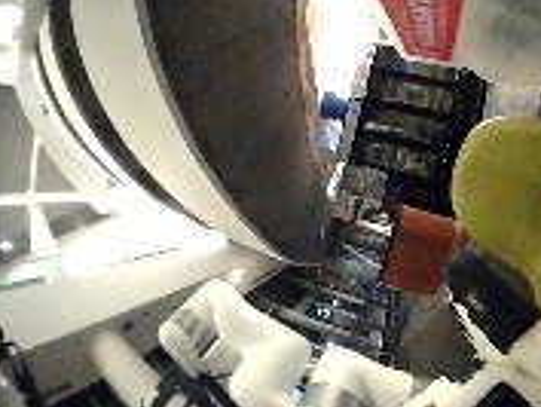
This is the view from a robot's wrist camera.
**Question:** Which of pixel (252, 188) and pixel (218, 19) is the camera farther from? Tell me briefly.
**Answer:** That would be pixel (252, 188).

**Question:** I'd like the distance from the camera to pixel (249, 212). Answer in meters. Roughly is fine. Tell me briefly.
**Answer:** Close to 2.7 m.

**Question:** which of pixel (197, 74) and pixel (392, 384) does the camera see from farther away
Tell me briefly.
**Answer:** I'd go with pixel (197, 74).

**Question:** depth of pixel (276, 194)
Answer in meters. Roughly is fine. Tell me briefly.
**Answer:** I'd estimate 3.1 m.

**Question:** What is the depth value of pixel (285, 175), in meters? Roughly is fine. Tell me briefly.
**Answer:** The depth is 3.1 m.

